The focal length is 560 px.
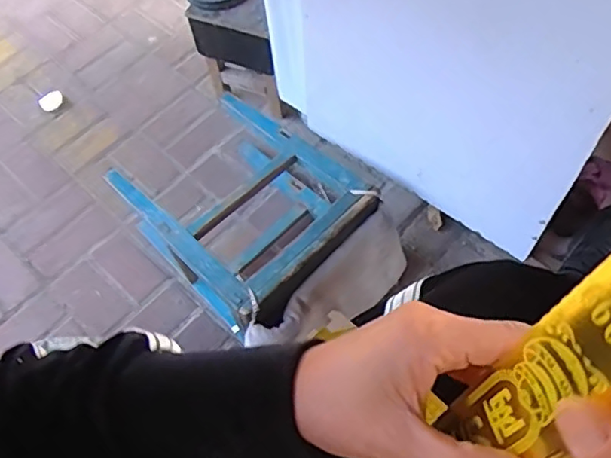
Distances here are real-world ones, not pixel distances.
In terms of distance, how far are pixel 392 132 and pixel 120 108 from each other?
0.823 m

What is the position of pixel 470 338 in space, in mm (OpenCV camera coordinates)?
(71, 47, 240)

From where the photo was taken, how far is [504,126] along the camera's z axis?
2.929 ft

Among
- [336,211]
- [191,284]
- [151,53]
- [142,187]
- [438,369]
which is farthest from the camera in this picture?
[151,53]

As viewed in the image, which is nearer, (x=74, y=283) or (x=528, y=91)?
(x=528, y=91)

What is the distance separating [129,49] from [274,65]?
626 millimetres

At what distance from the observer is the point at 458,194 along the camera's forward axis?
1008mm

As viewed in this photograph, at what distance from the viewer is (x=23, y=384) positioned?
0.330 m

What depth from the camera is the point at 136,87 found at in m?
1.569

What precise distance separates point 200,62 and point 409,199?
71.9 cm

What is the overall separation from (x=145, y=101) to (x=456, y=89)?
3.109 feet

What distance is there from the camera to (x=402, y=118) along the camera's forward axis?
40.42 inches

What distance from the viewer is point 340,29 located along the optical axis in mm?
962

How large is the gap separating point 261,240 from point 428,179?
1.298 ft

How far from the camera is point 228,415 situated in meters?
0.327

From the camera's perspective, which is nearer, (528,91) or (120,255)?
(528,91)

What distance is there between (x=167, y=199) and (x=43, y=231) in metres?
0.293

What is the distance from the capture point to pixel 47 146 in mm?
1497

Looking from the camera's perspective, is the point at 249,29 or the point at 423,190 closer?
the point at 423,190

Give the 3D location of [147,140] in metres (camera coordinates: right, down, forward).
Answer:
(-0.409, -0.229, 1.454)

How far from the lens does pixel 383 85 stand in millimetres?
1008

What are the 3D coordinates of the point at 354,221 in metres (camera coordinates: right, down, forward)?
(0.088, -0.013, 1.011)

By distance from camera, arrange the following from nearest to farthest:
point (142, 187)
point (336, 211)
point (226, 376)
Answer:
point (226, 376) → point (336, 211) → point (142, 187)
